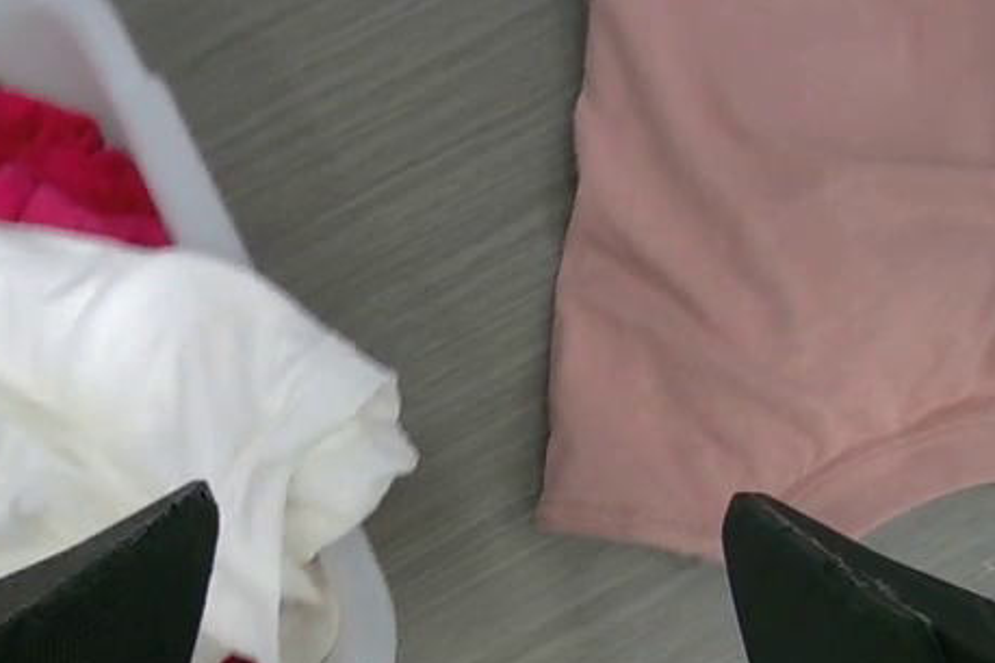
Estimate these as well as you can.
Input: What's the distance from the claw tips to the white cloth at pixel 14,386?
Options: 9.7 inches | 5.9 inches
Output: 5.9 inches
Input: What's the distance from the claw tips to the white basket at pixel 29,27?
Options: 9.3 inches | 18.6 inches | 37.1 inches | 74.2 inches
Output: 9.3 inches
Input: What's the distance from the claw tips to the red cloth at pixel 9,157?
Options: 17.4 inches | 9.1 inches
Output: 9.1 inches
